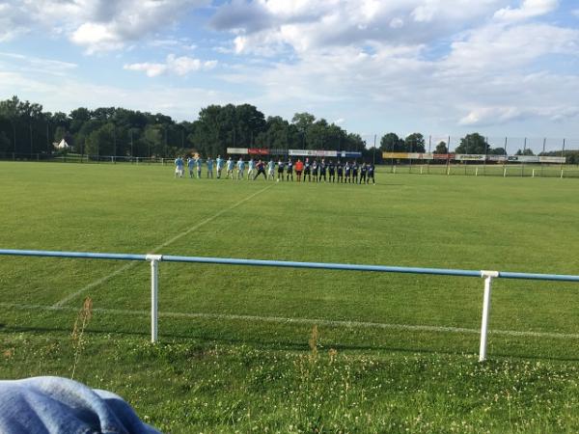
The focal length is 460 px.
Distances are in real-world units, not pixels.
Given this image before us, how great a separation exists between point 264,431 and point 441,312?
3929mm

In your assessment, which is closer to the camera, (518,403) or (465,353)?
(518,403)

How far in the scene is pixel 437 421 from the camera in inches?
139

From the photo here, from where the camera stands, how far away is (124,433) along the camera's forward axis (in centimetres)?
92

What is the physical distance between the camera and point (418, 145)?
69812 millimetres

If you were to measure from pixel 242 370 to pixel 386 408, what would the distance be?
1.45 m

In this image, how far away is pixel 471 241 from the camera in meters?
12.4

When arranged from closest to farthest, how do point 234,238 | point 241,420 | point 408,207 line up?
1. point 241,420
2. point 234,238
3. point 408,207

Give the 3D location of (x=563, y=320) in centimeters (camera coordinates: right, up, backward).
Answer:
(374, -142, -634)

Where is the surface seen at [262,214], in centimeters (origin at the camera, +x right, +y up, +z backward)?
(-91, 8, -1593)

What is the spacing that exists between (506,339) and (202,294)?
13.7ft

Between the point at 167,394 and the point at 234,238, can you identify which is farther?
the point at 234,238

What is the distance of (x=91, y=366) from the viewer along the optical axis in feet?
15.0

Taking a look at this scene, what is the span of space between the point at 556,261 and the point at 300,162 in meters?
27.1

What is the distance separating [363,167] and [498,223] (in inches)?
831

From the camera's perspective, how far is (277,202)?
799 inches

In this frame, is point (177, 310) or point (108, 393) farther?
point (177, 310)

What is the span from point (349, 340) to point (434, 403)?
164 centimetres

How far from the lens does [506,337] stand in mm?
5730

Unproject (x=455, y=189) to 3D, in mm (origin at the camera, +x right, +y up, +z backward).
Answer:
(11767, 1944, -32781)

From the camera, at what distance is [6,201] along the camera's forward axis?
17.7 m

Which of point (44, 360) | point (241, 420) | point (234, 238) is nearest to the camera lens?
point (241, 420)

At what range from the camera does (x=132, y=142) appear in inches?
3012
